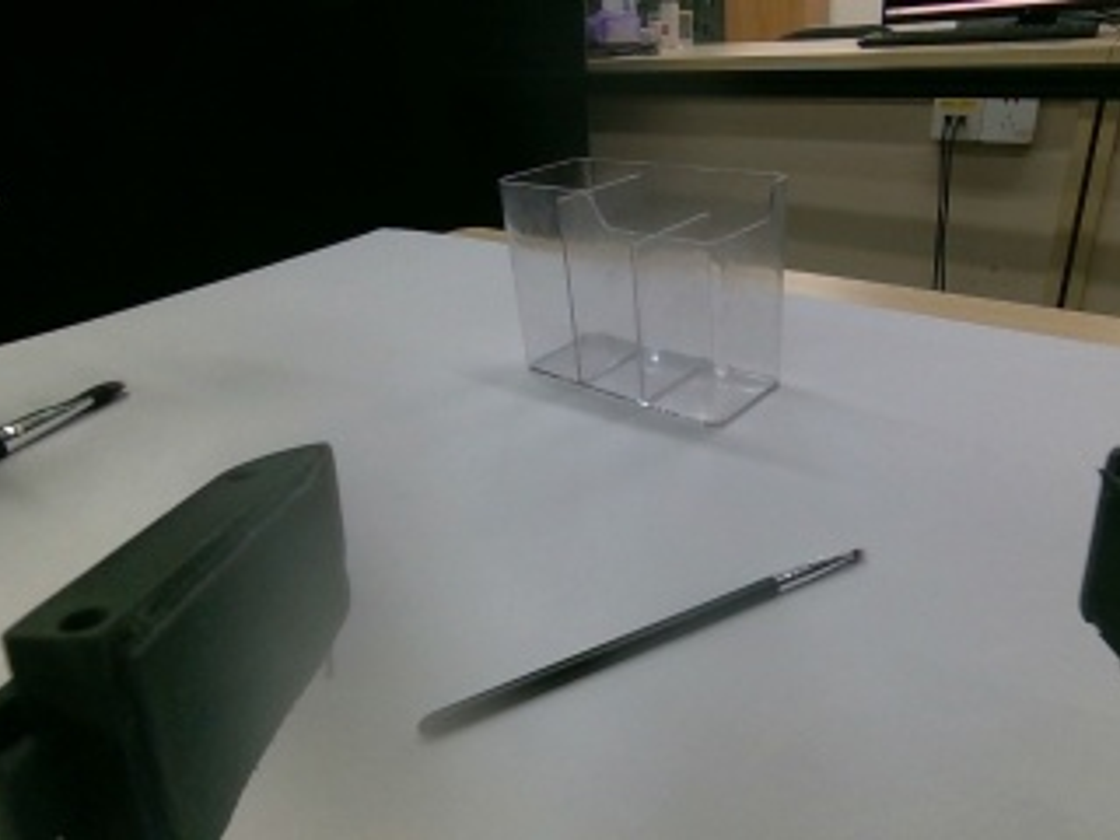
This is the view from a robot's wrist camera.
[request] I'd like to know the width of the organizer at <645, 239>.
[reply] 132 millimetres.
